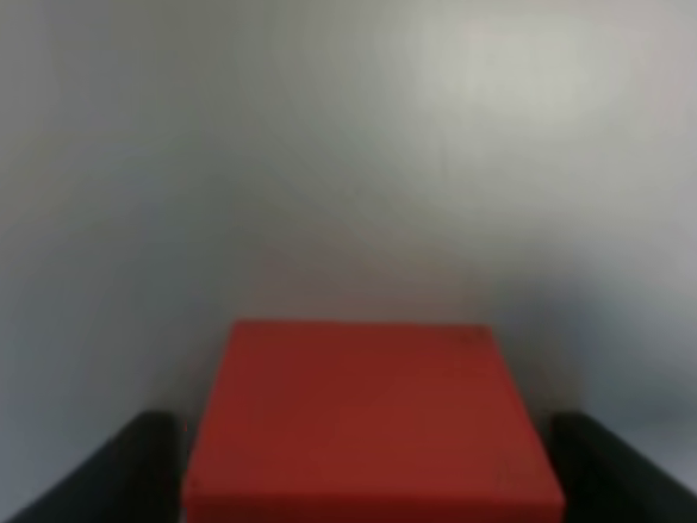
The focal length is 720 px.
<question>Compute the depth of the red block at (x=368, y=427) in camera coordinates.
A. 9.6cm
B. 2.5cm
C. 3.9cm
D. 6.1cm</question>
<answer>A</answer>
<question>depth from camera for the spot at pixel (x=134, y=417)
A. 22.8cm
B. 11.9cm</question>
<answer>B</answer>
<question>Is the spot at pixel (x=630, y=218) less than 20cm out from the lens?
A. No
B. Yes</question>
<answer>B</answer>
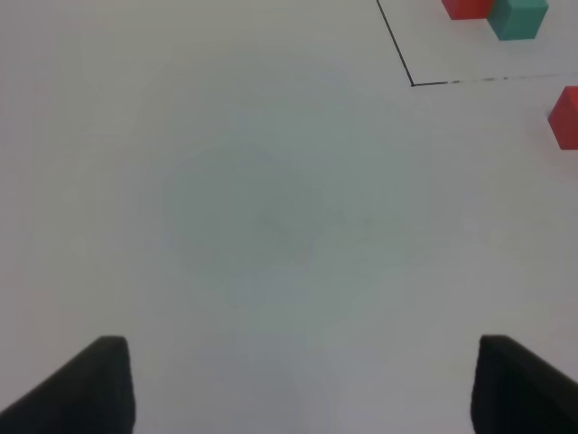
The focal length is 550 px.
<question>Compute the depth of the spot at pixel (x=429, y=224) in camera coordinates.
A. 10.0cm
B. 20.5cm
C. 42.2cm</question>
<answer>C</answer>
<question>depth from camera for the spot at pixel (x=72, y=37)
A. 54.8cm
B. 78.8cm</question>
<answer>A</answer>
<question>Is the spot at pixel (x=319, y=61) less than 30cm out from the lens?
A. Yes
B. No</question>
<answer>B</answer>
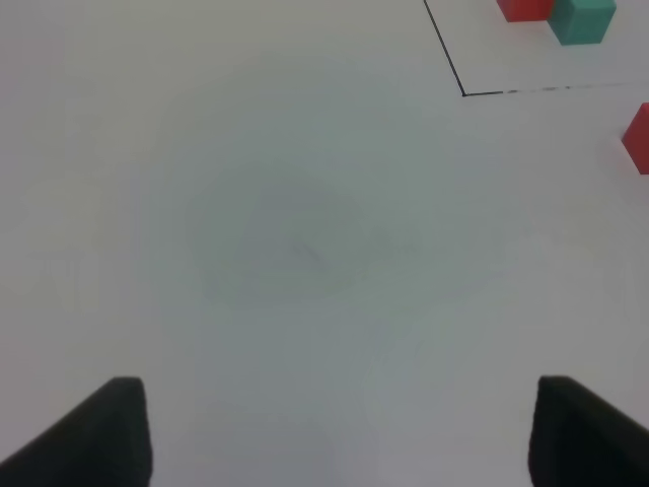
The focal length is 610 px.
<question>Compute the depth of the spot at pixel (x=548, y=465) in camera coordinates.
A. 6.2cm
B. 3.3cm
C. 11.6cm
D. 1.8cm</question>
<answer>C</answer>
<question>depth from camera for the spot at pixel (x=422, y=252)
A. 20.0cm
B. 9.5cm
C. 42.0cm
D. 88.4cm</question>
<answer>C</answer>
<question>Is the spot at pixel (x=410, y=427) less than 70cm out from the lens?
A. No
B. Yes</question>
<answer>B</answer>
